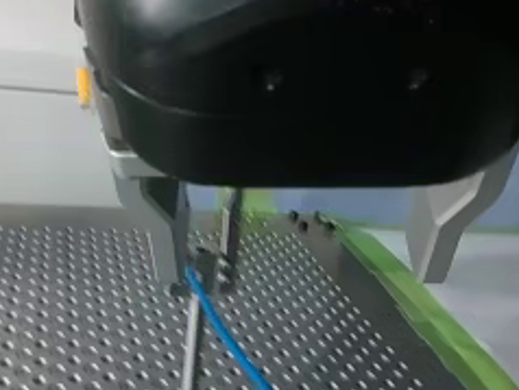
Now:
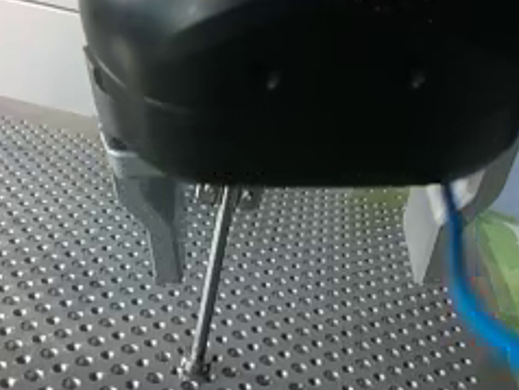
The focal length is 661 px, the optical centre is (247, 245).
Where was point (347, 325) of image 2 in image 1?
[297, 376]
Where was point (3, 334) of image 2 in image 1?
out of view
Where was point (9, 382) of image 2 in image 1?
out of view
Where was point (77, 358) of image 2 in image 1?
out of view
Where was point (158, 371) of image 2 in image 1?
out of view
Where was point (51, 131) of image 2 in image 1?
out of view
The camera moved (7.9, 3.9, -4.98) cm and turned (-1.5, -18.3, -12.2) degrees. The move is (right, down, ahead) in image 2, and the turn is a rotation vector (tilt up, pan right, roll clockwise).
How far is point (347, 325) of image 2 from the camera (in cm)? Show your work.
Same point in image 1: (297, 376)
Lens distortion: small
With the camera's turn undone = (297, 376) rotated by (1.5, 18.3, 12.2) degrees = (490, 399)
Disparity in x = 490 - 347 = 143 px
Pixels from centre = 490 - 247 = 243 px
Depth = (focal length · move right - pixels from centre · move ahead) / disparity = (661 · 7.9 - 243 · (-4.98)) / 143 = (5221.9 - (-1210.14)) / 143 = 6432.04 / 143 = 45.0 cm
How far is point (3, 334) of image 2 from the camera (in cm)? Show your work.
Same point in image 1: out of view, so can't triangulate
Depth by eye ≈ 38.2 cm
